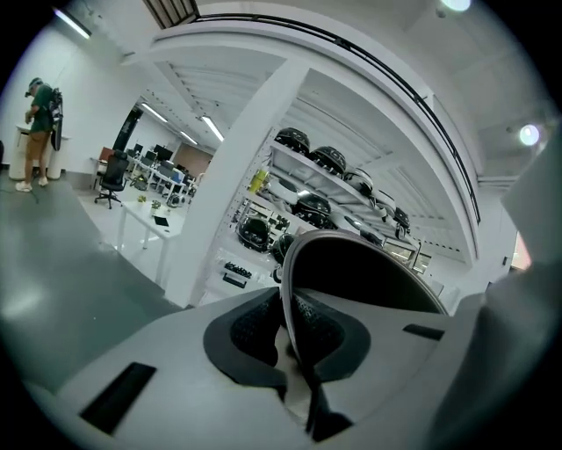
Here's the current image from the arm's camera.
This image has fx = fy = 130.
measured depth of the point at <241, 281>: 0.89 m
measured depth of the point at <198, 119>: 2.34 m
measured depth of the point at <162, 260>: 1.05 m
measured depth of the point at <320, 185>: 1.31 m
